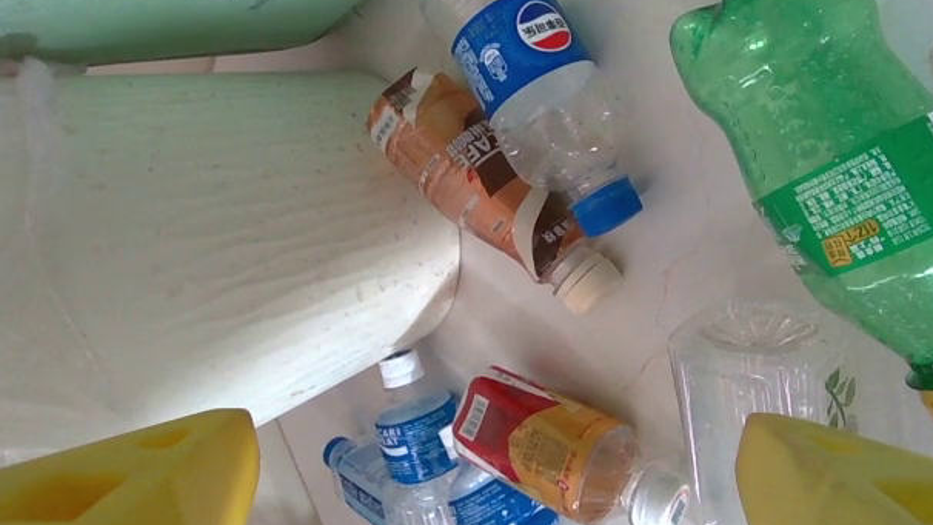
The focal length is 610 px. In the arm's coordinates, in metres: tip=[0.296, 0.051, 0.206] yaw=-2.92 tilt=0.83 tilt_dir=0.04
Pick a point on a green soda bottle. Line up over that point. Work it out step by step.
Green soda bottle: pixel (832, 147)
Spot straight below the gripper: (824, 237)
Gap right in the picture ≈ -0.004 m
Gap up in the picture ≈ 0.025 m
Picture right, in the arm's axes = (cos(yaw), sin(yaw)) = (cos(-2.92), sin(-2.92)) = (-0.976, -0.220)
Picture up, in the arm's axes = (-sin(yaw), cos(yaw)) = (0.220, -0.976)
Move = gap right × picture right + gap up × picture up = -0.004 × (-0.976, -0.220) + 0.025 × (0.220, -0.976) = (0.009, -0.024) m
Goal = tip + move = (0.296, 0.051) + (0.009, -0.024) = (0.305, 0.027) m
Distance to move = √(0.009² + (-0.024)²) = 0.026 m
Lined up to begin with (within 0.02 m)? 0.026 ≥ 0.02, so no
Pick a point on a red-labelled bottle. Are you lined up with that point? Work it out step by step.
Red-labelled bottle: pixel (539, 447)
Spot straight below the gripper: (824, 237)
Gap right in the picture ≈ -0.120 m
Gap up in the picture ≈ -0.155 m
Picture right, in the arm's axes = (cos(yaw), sin(yaw)) = (cos(-2.92), sin(-2.92)) = (-0.976, -0.220)
Picture up, in the arm's axes = (-sin(yaw), cos(yaw)) = (0.220, -0.976)
Move = gap right × picture right + gap up × picture up = -0.120 × (-0.976, -0.220) + (-0.155) × (0.220, -0.976) = (0.083, 0.178) m
Goal = tip + move = (0.296, 0.051) + (0.083, 0.178) = (0.379, 0.229) m
Distance to move = √(0.083² + 0.178²) = 0.196 m
Lined up (within 0.02 m)? 0.196 ≥ 0.02, so no
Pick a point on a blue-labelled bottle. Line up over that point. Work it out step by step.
Blue-labelled bottle: pixel (531, 85)
Spot straight below the gripper: (824, 237)
Gap right in the picture ≈ -0.131 m
Gap up in the picture ≈ 0.032 m
Picture right, in the arm's axes = (cos(yaw), sin(yaw)) = (cos(-2.92), sin(-2.92)) = (-0.976, -0.220)
Picture up, in the arm's axes = (-sin(yaw), cos(yaw)) = (0.220, -0.976)
Move = gap right × picture right + gap up × picture up = -0.131 × (-0.976, -0.220) + 0.032 × (0.220, -0.976) = (0.135, -0.002) m
Goal = tip + move = (0.296, 0.051) + (0.135, -0.002) = (0.431, 0.049) m
Distance to move = √(0.135² + (-0.002)²) = 0.135 m
Lined up to begin with (within 0.02 m)? 0.135 ≥ 0.02, so no
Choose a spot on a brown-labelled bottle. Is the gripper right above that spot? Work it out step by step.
Brown-labelled bottle: pixel (478, 200)
Spot straight below the gripper: (824, 237)
Gap right in the picture ≈ -0.171 m
Gap up in the picture ≈ -0.031 m (as if seen from straight overhead; perspective puts the point's pixel above the landing spot)
Picture right, in the arm's axes = (cos(yaw), sin(yaw)) = (cos(-2.92), sin(-2.92)) = (-0.976, -0.220)
Picture up, in the arm's axes = (-sin(yaw), cos(yaw)) = (0.220, -0.976)
Move = gap right × picture right + gap up × picture up = -0.171 × (-0.976, -0.220) + (-0.031) × (0.220, -0.976) = (0.160, 0.068) m
Goal = tip + move = (0.296, 0.051) + (0.160, 0.068) = (0.456, 0.119) m
Distance to move = √(0.160² + 0.068²) = 0.174 m
Lined up (within 0.02 m)? 0.174 ≥ 0.02, so no
